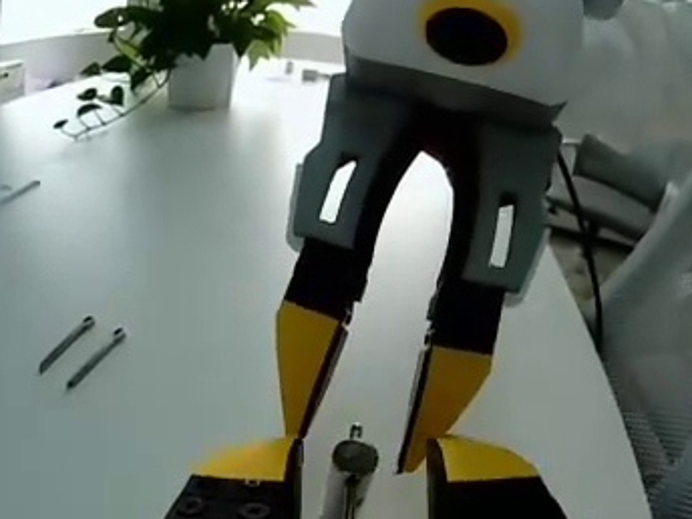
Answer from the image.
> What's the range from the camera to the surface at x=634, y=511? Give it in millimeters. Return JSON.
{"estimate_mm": 153}
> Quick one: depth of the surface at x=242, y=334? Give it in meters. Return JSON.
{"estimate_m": 0.247}
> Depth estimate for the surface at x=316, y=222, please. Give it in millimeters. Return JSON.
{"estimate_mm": 143}
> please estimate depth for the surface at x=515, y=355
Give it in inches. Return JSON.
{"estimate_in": 10.2}
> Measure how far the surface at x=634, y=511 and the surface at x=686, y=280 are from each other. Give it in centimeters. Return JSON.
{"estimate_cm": 16.8}
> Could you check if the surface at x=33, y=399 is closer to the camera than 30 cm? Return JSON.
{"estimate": true}
